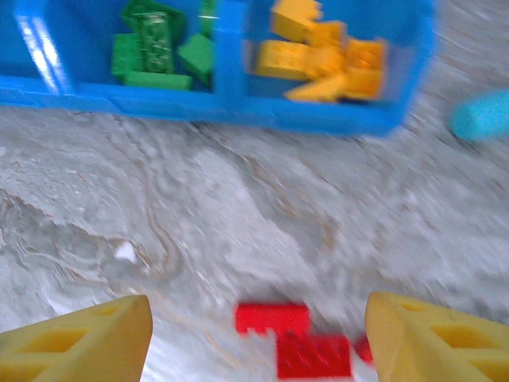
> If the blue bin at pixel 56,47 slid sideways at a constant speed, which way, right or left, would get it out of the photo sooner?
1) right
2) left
2
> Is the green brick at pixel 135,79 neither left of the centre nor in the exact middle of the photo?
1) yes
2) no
2
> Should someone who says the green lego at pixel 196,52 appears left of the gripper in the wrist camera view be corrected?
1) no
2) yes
1
